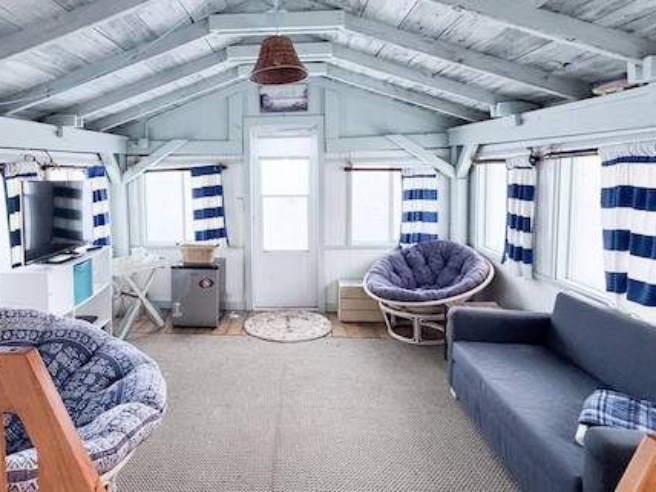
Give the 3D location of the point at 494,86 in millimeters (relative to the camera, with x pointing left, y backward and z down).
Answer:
(-1347, -3785, -1329)

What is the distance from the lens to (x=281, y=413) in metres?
3.21

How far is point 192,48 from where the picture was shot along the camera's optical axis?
3.45 metres

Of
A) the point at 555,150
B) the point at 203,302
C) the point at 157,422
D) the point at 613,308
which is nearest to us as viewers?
the point at 157,422

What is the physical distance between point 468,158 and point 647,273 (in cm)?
256

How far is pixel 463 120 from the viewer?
5.11 metres

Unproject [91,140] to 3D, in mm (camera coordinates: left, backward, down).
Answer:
(2386, -4192, -1065)

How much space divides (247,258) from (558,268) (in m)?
3.21

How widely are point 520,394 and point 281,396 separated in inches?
62.8

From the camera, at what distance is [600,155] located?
3086 millimetres

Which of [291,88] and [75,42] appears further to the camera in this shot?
[291,88]

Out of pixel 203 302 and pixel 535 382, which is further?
pixel 203 302

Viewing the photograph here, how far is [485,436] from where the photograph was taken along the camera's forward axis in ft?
9.75

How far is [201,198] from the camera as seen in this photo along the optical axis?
513 centimetres

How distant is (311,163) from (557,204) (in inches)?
102

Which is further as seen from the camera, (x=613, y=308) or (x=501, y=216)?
(x=501, y=216)

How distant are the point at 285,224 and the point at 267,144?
39.3 inches

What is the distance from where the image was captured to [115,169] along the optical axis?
16.1ft

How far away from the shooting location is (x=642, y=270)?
270 cm

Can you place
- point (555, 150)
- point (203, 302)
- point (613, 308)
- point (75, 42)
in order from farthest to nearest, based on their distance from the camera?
point (203, 302) > point (555, 150) > point (613, 308) > point (75, 42)

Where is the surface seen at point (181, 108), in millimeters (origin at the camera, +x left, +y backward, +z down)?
(1760, -5085, -1659)

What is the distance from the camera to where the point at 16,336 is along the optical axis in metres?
1.94

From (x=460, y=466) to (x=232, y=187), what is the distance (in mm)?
3716
